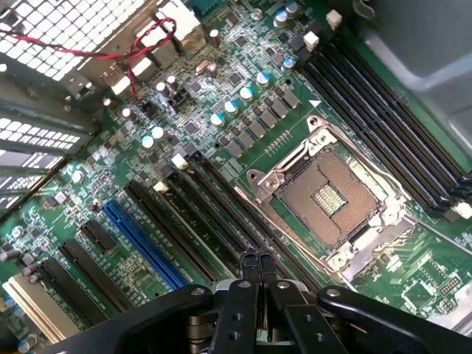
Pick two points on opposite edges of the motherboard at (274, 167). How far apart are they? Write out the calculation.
Real size: about 29.1 cm
Opposite edges: (50, 180), (465, 156)
Apparent size = sqrt((465 - 50)^2 + (180 - 156)^2) = 416 px
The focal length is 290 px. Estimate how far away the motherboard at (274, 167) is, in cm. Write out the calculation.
Depth = focal length * real size / apparent size = 290 * 29.1 / 416 = 20.3 cm
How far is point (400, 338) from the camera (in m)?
0.08
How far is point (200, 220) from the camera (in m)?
0.19
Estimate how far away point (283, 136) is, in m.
0.20
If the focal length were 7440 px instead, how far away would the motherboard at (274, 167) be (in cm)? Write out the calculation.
Depth = focal length * real size / apparent size = 7440 * 29.1 / 416 = 520.4 cm
